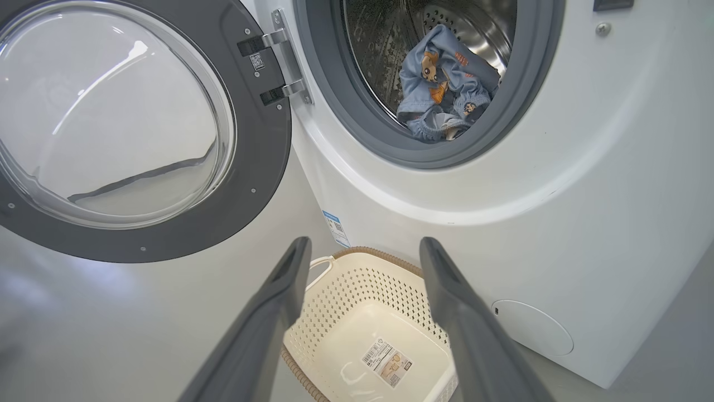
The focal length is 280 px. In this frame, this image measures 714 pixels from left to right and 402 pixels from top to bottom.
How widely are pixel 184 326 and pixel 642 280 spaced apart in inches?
29.72

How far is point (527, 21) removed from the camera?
0.185 metres

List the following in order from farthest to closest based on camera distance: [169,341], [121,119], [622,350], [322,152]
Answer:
[169,341] > [322,152] > [121,119] > [622,350]

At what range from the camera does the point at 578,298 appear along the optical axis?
26.7 cm

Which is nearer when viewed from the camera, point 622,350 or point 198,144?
point 622,350

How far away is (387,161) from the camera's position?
0.393 meters

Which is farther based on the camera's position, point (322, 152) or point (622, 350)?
point (322, 152)

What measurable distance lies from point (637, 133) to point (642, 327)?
185mm

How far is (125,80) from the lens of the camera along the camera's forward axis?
12.41 inches

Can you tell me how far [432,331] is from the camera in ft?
1.439

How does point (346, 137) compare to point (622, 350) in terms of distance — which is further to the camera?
point (346, 137)

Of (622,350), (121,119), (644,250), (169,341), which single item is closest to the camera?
(644,250)

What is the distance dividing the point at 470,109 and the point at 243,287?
0.611m

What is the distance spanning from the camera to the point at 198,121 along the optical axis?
370mm

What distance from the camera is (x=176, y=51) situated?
0.327 m

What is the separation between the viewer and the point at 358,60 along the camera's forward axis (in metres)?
0.415

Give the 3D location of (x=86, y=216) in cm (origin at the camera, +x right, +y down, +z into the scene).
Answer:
(-36.7, 2.0, 35.5)

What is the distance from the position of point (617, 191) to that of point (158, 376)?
0.736 metres

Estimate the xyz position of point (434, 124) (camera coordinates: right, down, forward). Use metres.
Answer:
(0.107, -0.107, 0.375)

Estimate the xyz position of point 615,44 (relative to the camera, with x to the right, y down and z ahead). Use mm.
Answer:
(162, -99, 162)

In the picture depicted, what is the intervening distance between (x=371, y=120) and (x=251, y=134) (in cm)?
18.4

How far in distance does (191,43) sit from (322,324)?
0.474m

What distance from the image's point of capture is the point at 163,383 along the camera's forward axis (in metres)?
0.490
